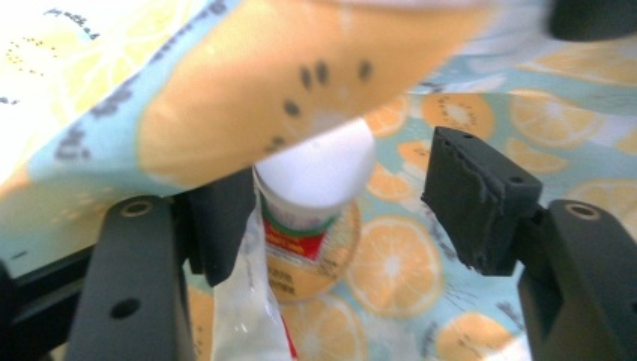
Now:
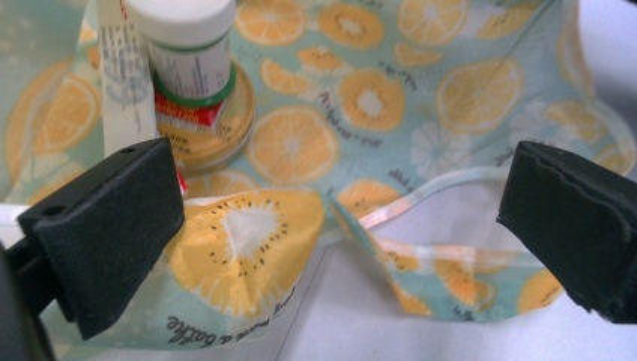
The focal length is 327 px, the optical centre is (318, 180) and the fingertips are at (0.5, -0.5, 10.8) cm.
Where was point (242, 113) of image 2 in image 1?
[348, 243]
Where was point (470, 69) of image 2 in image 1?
[605, 187]
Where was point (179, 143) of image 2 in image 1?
[282, 280]
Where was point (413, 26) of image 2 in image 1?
[530, 119]
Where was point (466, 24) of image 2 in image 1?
[601, 130]
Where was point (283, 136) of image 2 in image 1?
[382, 254]
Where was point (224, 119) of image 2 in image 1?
[329, 251]
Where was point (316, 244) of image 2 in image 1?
out of view
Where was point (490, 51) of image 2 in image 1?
[633, 169]
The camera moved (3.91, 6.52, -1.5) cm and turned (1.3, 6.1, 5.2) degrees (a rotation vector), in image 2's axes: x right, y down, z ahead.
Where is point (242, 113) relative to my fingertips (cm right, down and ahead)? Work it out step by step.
Same point in image 1: (348, 243)
Lens distortion: small
Corrected for the turn = (348, 243) rotated by (-1.3, -6.1, -5.2) degrees = (319, 249)
Disparity in y = 249 - 113 = 136 px
Pixels from centre = 249 - 180 = 69 px
Depth = (focal length * move down - pixels from centre * move ahead) / disparity = (327 * 6.52 - 69 * (-1.5)) / 136 = (2132.04 - (-103.5)) / 136 = 2235.54 / 136 = 16.4 cm
Right of the camera = (x - centre x) * depth / focal length = (242 - 318) * 16.4 / 327 = -3.8 cm
Down from the camera = (y - centre y) * depth / focal length = (113 - 180) * 16.4 / 327 = -3.4 cm
From the fingertips = (right, down, depth) - fingertips = (-3.8, -3.4, 16.4) - (0.5, -0.5, 10.8) = (-4.3, -2.9, 5.6) cm
Between the fingers? no
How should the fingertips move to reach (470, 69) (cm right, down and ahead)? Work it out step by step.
Same point in image 1: (605, 187)
Lens distortion: small
Corrected for the turn = (605, 187) rotated by (-1.3, -6.1, -5.2) degrees = (548, 171)
Disparity in y = 171 - 69 = 102 px
Pixels from centre = 171 - 180 = -9 px
Depth = (focal length * move down - pixels from centre * move ahead) / disparity = (327 * 6.52 - (-9) * (-1.5)) / 102 = (2132.04 - 13.5) / 102 = 2118.54 / 102 = 20.8 cm
Right of the camera = (x - centre x) * depth / focal length = (470 - 318) * 20.8 / 327 = 9.7 cm
Down from the camera = (y - centre y) * depth / focal length = (69 - 180) * 20.8 / 327 = -7.1 cm
From the fingertips = (right, down, depth) - fingertips = (9.7, -7.1, 20.8) - (0.5, -0.5, 10.8) = (9.2, -6.6, 10.0) cm
Between the fingers? no
